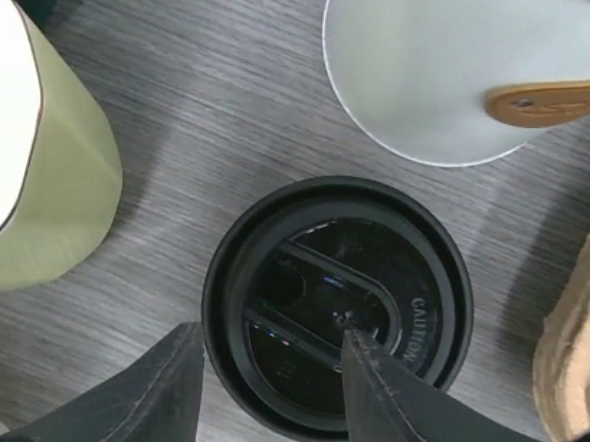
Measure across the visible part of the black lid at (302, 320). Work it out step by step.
True size ≈ 7.5 cm
Endpoints: (216, 367), (452, 241)
Size in the image = √((452 − 216)² + (367 − 241)²) = 268 px
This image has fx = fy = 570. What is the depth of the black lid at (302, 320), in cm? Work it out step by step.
Distance from the camera = focal length × true size / size in the image = 570 × 7.5 / 268 = 16.0 cm
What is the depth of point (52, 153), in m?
0.13
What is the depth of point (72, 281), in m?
0.23
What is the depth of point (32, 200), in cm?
12.4
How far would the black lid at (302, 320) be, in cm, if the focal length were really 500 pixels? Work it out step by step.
Distance from the camera = focal length × true size / size in the image = 500 × 7.5 / 268 = 14.0 cm
